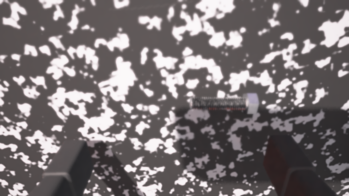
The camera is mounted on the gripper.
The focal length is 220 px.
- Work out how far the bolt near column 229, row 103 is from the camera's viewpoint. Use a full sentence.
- Measured from the camera, the bolt near column 229, row 103 is 85 millimeters away.
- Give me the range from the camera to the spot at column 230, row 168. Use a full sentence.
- The spot at column 230, row 168 sits 109 millimeters from the camera.
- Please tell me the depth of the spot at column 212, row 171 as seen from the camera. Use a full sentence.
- In this image, the depth of the spot at column 212, row 171 is roughly 109 millimeters.
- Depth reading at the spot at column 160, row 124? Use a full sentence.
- Relative to the camera, the spot at column 160, row 124 sits at a depth of 95 millimeters.
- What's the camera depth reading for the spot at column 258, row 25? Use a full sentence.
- The z-distance from the camera to the spot at column 258, row 25 is 77 millimeters.
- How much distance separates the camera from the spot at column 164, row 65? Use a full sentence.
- From the look of it, the spot at column 164, row 65 is 83 millimeters from the camera.
